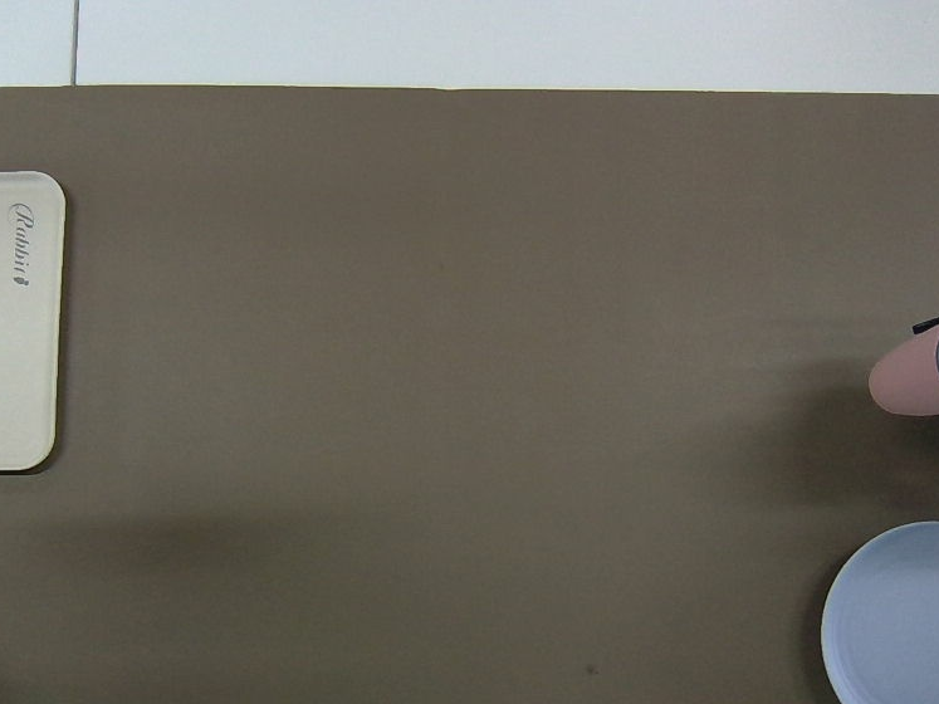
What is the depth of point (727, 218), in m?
0.885
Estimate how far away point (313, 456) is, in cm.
86.0
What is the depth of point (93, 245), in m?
0.880
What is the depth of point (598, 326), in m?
0.876
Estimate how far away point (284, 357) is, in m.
0.871
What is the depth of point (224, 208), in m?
0.887
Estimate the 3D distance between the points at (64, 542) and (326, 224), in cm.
41.1
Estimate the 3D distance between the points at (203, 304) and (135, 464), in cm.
17.5
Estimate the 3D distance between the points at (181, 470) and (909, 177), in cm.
80.1
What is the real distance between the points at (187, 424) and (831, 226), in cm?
68.7
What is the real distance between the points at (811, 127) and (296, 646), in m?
0.746
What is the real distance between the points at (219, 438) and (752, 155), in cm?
61.9
